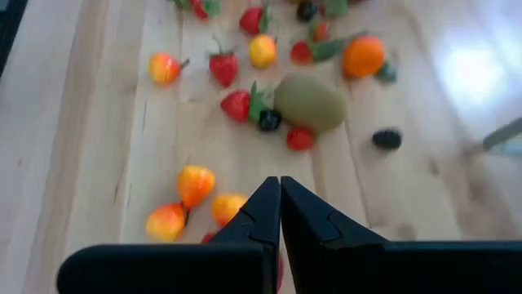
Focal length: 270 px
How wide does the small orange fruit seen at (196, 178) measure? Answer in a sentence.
The physical width of the small orange fruit seen at (196, 178) comes out to 2.9 centimetres.
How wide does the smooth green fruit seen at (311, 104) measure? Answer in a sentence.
The physical width of the smooth green fruit seen at (311, 104) comes out to 4.5 centimetres.
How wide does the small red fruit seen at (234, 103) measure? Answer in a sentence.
The physical width of the small red fruit seen at (234, 103) comes out to 2.8 centimetres.
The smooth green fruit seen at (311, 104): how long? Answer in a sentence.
The real-world length of the smooth green fruit seen at (311, 104) comes to approximately 6.8 centimetres.
